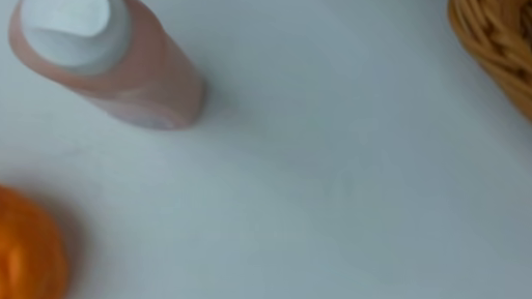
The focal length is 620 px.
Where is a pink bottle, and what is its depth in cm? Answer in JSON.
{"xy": [105, 52], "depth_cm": 16.4}
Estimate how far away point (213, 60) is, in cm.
27.3
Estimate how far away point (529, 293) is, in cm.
26.3
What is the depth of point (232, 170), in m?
0.270
